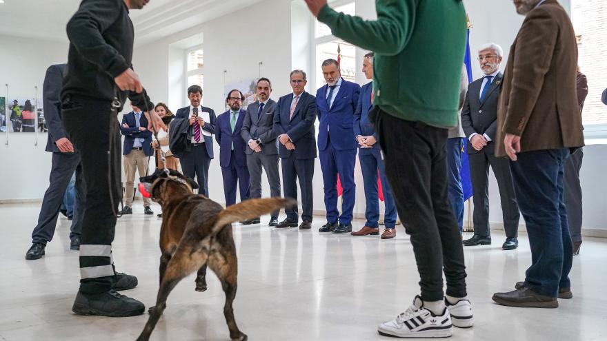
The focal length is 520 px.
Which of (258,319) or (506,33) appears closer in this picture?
(258,319)

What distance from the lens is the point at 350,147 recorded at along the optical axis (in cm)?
546

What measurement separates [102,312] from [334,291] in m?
1.13

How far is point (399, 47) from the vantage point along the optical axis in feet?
5.73

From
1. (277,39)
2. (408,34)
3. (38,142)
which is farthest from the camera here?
(38,142)

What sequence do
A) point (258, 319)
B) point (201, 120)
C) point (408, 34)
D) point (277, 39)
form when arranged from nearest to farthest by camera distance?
point (408, 34)
point (258, 319)
point (201, 120)
point (277, 39)

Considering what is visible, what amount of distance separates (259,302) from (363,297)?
1.69ft

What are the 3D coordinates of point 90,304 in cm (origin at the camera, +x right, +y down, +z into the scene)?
(-92, 58, 224)

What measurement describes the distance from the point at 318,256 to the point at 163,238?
189 cm

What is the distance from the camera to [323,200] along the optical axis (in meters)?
7.93

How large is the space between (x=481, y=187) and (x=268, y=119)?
8.85 feet

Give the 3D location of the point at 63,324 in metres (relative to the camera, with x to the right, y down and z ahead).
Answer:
(-0.98, 0.63, 2.11)

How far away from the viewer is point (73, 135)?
2244 millimetres

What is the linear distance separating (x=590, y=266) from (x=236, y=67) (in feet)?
23.8

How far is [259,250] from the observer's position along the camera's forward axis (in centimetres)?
417

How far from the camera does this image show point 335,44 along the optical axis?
845 centimetres

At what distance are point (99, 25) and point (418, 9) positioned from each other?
1.28m

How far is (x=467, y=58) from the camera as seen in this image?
5.54m

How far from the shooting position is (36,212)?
882cm

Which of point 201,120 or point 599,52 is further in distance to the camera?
point 201,120

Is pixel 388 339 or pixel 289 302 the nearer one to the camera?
pixel 388 339

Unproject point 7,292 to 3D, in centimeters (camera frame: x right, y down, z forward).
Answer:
(-155, 64, 271)

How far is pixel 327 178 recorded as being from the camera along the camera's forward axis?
5.73 meters
